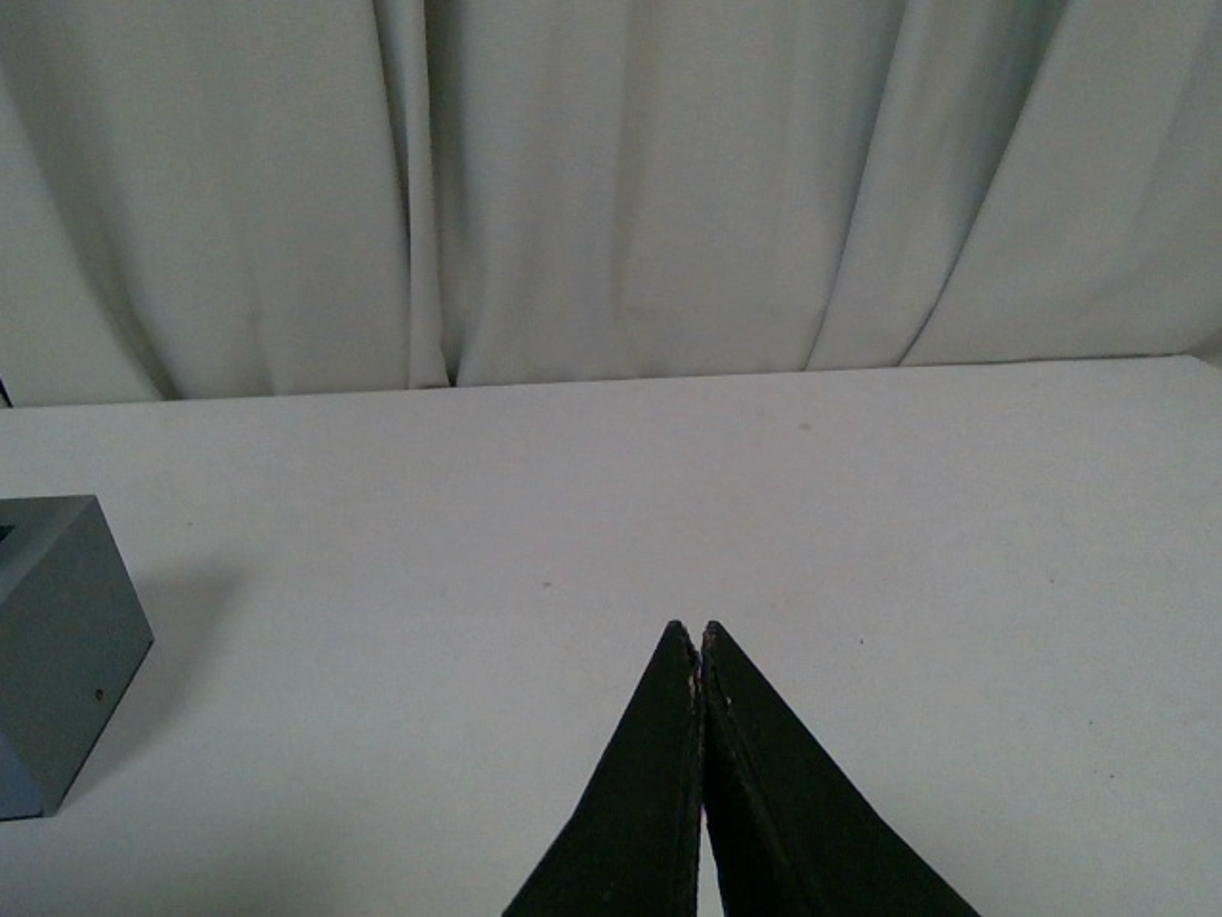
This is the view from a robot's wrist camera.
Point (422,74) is 22.7 centimetres above the table.
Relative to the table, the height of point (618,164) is 17.3 centimetres.
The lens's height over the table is 25.3 centimetres.
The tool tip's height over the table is 18.3 centimetres.
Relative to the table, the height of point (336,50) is 24.0 centimetres.
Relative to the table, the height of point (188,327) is 6.1 centimetres.
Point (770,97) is 21.3 centimetres above the table.
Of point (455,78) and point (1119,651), point (1119,651) is lower.
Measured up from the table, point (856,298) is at 7.2 centimetres.
